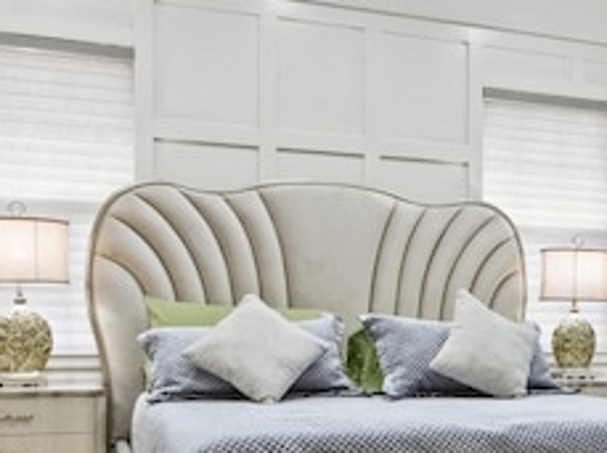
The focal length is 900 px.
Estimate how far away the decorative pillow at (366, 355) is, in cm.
408.2
